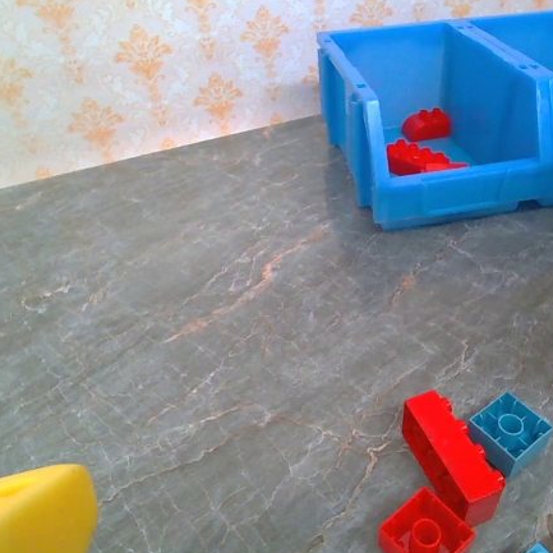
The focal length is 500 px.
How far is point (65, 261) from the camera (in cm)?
43.0
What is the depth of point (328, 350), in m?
0.342
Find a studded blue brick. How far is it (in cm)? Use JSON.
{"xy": [508, 429], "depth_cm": 27.3}
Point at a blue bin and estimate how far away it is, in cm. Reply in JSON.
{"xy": [508, 75], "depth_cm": 43.2}
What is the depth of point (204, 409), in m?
0.310
